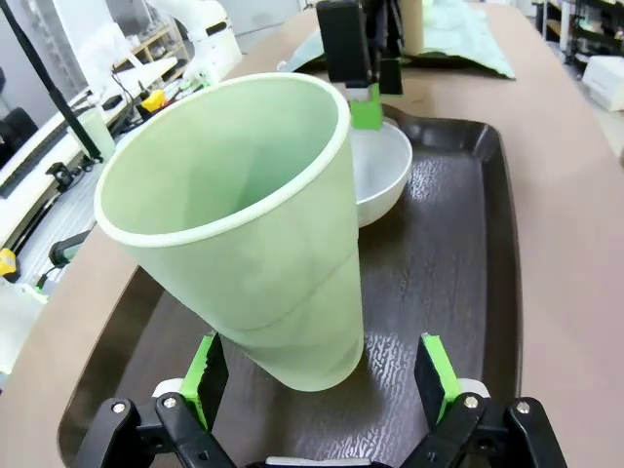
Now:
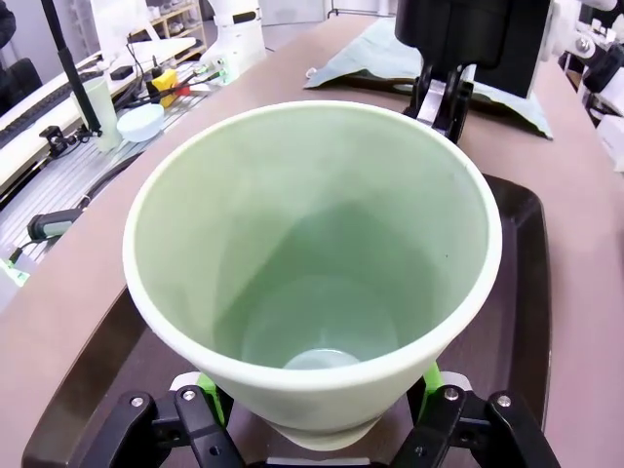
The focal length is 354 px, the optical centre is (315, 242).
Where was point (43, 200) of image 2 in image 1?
[60, 230]
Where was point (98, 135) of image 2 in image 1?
[100, 161]
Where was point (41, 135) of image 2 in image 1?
[47, 173]
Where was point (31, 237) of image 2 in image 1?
[54, 263]
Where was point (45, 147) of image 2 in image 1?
[53, 184]
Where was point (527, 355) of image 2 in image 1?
[497, 265]
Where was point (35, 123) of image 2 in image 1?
[39, 163]
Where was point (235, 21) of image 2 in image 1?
[209, 34]
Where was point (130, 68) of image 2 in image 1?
[119, 97]
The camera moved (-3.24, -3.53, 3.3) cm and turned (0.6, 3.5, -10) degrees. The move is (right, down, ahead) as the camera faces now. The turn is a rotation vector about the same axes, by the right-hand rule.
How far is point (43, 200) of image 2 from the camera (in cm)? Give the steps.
Match in image 1: (60, 230)
Lens distortion: too large to triangulate
Depth ≈ 60.0 cm
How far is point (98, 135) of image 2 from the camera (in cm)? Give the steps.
Match in image 1: (100, 161)
Lens distortion: too large to triangulate
Depth ≈ 61.0 cm
